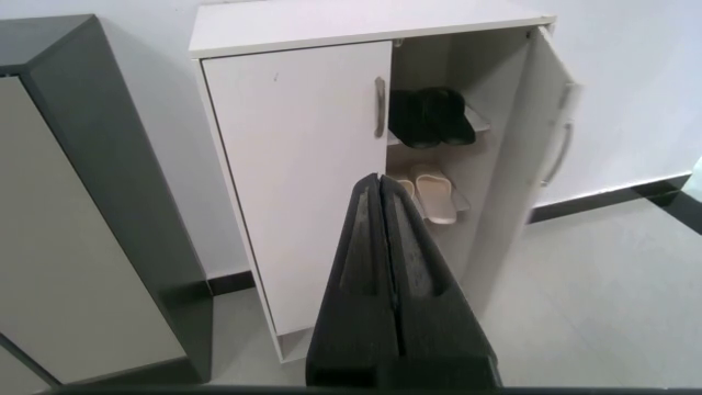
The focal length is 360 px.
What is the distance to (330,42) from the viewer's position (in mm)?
420

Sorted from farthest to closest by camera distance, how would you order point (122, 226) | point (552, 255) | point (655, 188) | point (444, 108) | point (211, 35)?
point (655, 188)
point (552, 255)
point (444, 108)
point (122, 226)
point (211, 35)

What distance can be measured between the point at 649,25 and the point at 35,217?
1.295 m

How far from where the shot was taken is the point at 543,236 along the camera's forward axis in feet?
3.725

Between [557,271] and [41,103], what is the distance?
1188 millimetres

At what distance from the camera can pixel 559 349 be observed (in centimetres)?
90.4

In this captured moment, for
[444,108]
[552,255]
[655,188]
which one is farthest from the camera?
[655,188]

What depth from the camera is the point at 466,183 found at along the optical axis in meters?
0.764

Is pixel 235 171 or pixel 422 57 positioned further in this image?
pixel 422 57

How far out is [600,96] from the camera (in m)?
0.993

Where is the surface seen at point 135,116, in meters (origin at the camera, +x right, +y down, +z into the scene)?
(-0.377, -0.150, 0.649)

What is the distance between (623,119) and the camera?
3.550 feet

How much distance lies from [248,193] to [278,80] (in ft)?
0.558

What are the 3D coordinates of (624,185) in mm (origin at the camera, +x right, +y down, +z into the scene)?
(1010, -54, 1316)

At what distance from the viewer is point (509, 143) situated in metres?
0.602

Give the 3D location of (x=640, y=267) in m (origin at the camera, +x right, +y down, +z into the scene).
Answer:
(0.873, 0.198, 1.077)

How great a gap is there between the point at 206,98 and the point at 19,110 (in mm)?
187

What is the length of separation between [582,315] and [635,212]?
0.507 metres

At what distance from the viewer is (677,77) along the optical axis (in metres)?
1.030

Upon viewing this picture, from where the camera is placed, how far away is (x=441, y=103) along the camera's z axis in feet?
2.182

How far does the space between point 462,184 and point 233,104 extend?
524mm

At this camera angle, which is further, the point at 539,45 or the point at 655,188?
the point at 655,188
